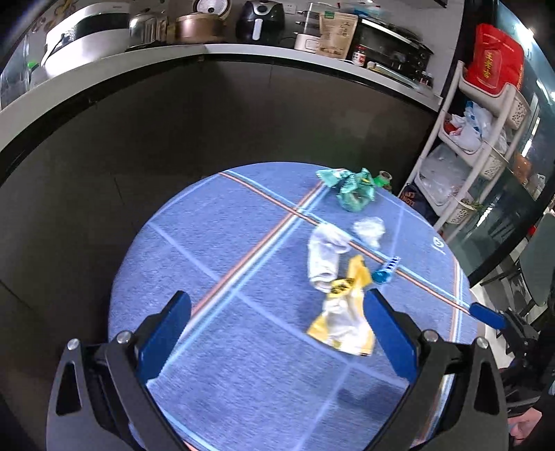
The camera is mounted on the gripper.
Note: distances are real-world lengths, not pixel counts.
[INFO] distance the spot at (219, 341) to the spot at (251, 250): 0.122 m
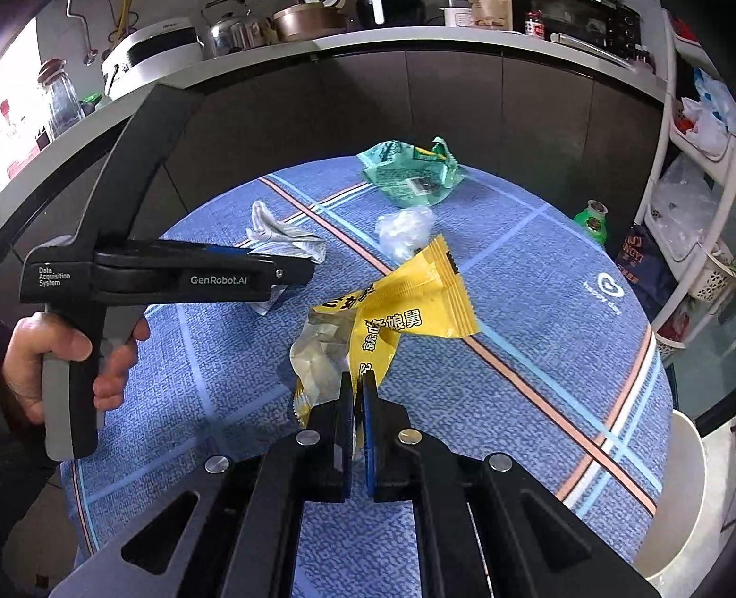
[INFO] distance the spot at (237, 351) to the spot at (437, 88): 0.973 m
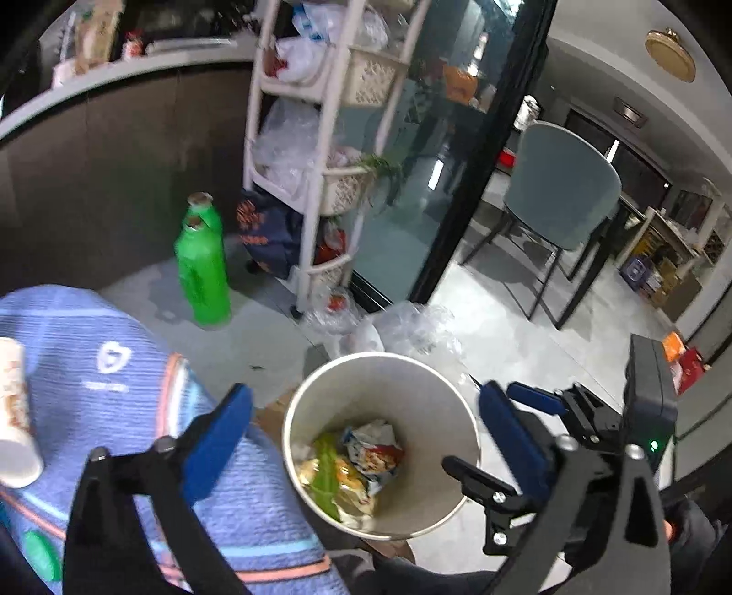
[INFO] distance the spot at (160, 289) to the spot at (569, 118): 7.076 m
